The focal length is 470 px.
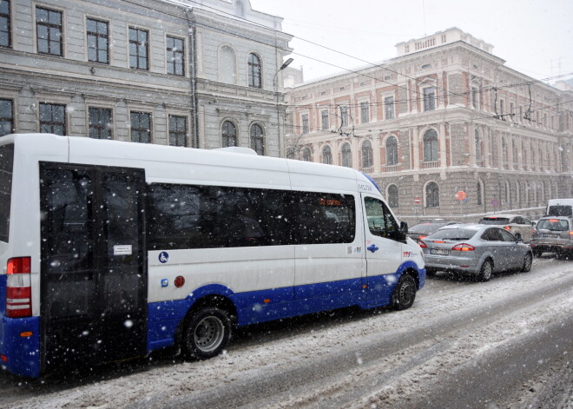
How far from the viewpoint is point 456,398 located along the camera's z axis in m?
4.67

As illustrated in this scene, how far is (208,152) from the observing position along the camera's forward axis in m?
6.26

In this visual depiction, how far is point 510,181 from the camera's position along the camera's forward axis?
1887 inches

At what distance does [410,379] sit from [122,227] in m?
3.60

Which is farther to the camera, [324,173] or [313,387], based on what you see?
[324,173]

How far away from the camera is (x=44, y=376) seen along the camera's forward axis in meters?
5.36

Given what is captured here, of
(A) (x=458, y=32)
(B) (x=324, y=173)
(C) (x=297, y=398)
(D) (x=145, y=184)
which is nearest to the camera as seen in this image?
(C) (x=297, y=398)

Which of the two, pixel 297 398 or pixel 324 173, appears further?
pixel 324 173

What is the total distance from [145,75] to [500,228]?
16105 millimetres

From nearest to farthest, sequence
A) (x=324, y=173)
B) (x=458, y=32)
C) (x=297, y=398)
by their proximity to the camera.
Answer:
1. (x=297, y=398)
2. (x=324, y=173)
3. (x=458, y=32)

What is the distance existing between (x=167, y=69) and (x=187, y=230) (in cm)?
1807

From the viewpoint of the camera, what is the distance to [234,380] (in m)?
5.18

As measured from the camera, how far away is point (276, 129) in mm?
25922

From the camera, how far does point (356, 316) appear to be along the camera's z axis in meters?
8.43

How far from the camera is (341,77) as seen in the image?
49.1 meters

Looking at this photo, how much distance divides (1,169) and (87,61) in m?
16.3

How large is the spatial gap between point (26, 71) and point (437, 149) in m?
33.9

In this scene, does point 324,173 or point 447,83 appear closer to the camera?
point 324,173

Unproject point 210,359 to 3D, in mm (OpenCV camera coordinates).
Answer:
(-954, 1951, 5938)

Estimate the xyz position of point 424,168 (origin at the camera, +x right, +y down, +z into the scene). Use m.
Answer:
(12.55, -3.25, 43.12)

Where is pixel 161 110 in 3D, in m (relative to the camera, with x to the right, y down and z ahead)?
(-5.72, -4.30, 21.70)

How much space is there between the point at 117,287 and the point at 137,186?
3.86 feet

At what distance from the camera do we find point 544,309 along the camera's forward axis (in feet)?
27.9
